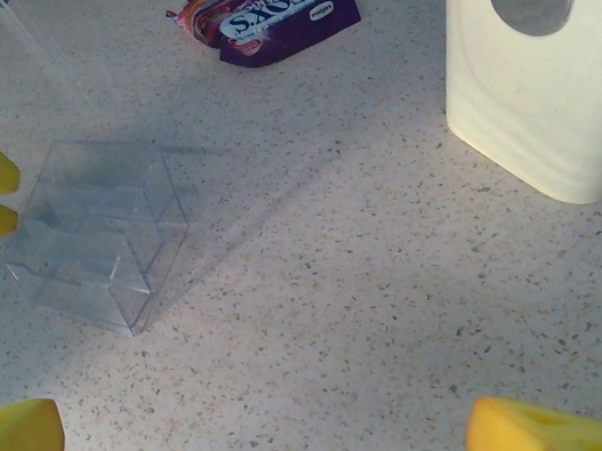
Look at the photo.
**Splitting the picture with one vertical line so the packet seen at [272, 11] and the caddy seen at [535, 80] land on different sides, which side gets the caddy seen at [535, 80]: right or left?**
right

**If the photo is cropped starting at the upper edge, would the caddy seen at [535, 80] be removed before the packet seen at [272, 11]?**
no

**Shifting my gaze from the caddy seen at [535, 80] to the packet seen at [272, 11] in this shot, do my eyes move right or left?**
left

